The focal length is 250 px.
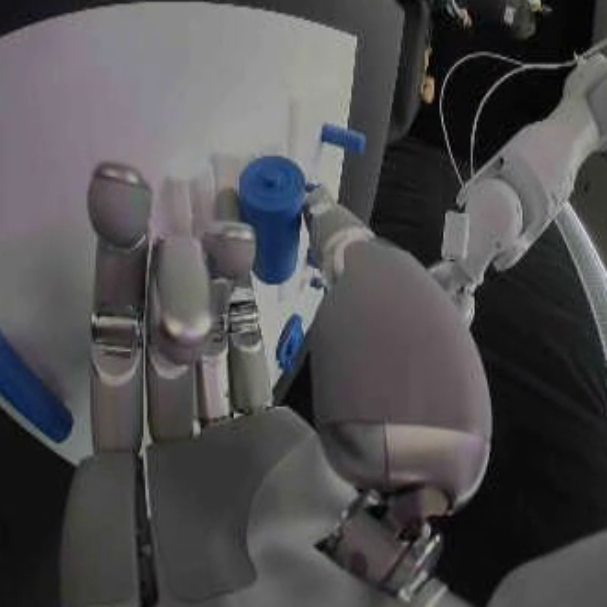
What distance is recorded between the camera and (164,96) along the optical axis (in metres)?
0.079

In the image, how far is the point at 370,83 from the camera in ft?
1.083

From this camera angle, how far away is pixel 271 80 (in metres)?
0.134

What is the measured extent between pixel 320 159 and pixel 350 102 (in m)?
0.106

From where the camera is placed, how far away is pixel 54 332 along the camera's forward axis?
70mm

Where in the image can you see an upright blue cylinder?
(276,214)

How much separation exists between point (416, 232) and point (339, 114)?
136.8 centimetres

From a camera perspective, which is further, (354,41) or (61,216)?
(354,41)

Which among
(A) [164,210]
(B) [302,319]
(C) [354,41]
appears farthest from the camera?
(B) [302,319]

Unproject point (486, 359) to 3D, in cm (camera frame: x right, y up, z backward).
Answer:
(83.3, -22.1, -96.4)

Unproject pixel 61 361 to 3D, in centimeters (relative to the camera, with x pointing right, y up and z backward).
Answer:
(-10.8, -2.5, -7.7)

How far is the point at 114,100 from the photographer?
6.1cm

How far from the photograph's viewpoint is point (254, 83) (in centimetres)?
12.3

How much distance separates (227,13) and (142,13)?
0.050 metres

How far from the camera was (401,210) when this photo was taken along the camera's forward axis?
1.560 m

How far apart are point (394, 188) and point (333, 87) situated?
5.678 ft

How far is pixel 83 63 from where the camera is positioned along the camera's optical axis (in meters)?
0.044

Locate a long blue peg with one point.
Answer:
(19,385)

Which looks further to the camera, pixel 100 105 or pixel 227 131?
pixel 227 131
